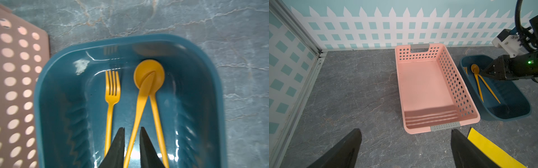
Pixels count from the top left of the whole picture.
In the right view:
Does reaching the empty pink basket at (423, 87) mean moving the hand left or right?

right

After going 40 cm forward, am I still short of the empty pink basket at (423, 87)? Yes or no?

no

